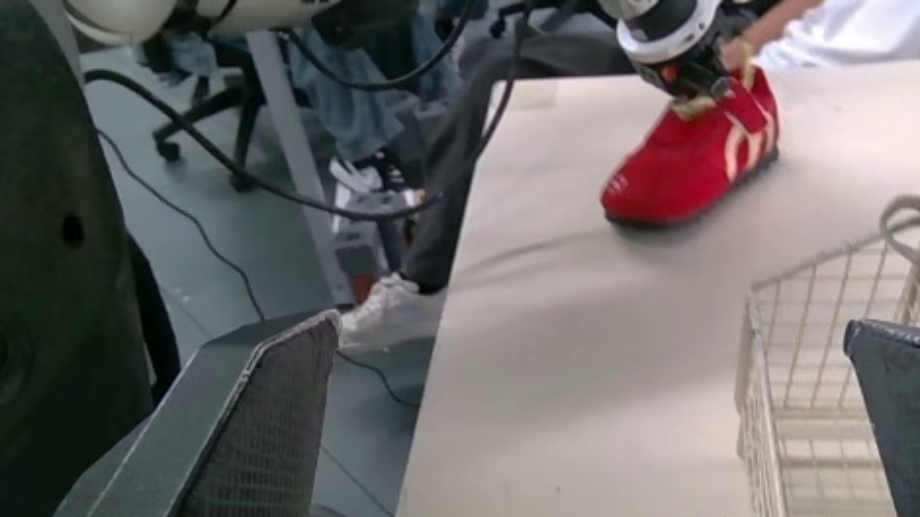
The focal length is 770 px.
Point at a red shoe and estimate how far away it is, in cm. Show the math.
Location: (709, 145)
Edge pixels: (663, 116), (723, 196)
Span in pixels = √((723 - 663)² + (196 - 116)²) = 100 px
Actual span ≈ 6.6 cm
Depth = focal length × actual span / span in pixels = 770 × 6.6 / 100 = 50.8 cm
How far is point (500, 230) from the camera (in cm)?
53.0
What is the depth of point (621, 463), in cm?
37.0
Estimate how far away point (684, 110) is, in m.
0.497
